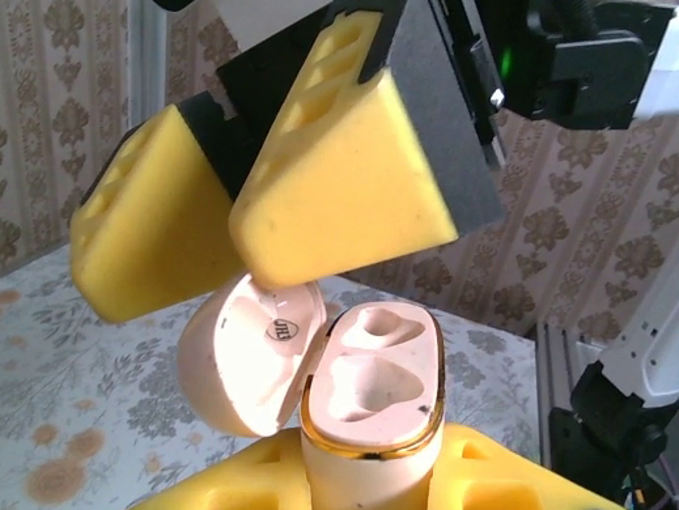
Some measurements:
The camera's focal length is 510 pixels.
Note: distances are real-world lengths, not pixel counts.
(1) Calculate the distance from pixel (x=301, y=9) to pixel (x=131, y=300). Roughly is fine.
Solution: 10 centimetres.
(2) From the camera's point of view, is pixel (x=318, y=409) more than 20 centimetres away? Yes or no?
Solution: No.
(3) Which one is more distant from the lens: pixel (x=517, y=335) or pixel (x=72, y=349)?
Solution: Pixel (x=517, y=335).
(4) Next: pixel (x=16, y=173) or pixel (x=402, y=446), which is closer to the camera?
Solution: Pixel (x=402, y=446).
